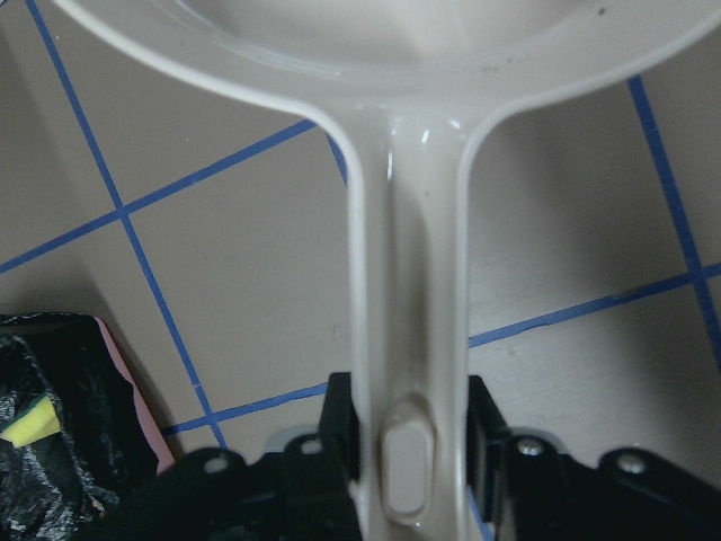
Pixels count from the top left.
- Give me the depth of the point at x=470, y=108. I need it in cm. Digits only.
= 13.3
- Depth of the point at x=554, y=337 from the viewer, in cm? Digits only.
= 44.3
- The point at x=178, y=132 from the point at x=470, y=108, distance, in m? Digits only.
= 0.422
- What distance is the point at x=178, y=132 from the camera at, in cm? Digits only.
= 49.2
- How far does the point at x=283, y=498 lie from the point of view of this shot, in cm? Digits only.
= 9.6
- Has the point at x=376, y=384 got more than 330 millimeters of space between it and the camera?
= no
